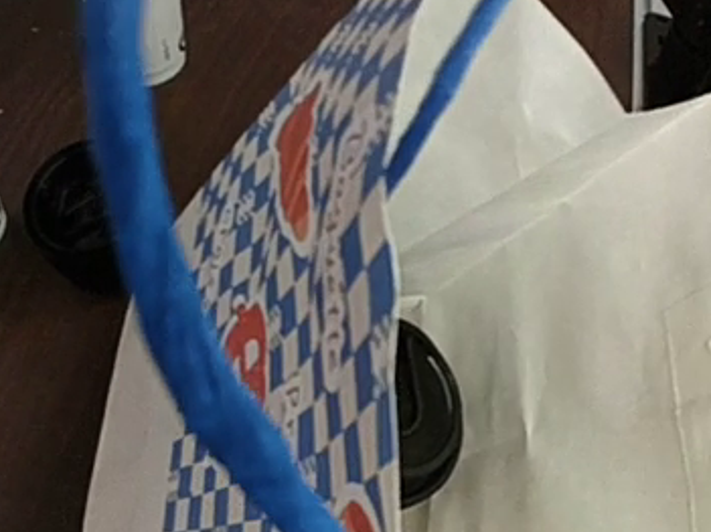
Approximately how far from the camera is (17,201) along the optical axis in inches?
19.75

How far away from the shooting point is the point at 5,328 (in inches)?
17.48

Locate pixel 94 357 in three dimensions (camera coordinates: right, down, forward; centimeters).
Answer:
(-17.6, 6.0, 43.2)

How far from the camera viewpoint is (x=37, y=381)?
42.4cm

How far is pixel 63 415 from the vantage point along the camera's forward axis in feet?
1.352

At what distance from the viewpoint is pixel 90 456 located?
397mm

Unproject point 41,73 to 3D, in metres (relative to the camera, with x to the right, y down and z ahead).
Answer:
(-0.294, -0.181, 0.578)

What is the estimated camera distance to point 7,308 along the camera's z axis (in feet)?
1.485

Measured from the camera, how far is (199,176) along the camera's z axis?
50.7cm

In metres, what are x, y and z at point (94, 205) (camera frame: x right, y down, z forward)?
(-0.173, -0.041, 0.429)

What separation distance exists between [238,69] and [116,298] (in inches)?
9.03

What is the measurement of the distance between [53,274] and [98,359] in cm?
8.2

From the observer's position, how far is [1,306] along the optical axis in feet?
1.488

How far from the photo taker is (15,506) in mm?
380
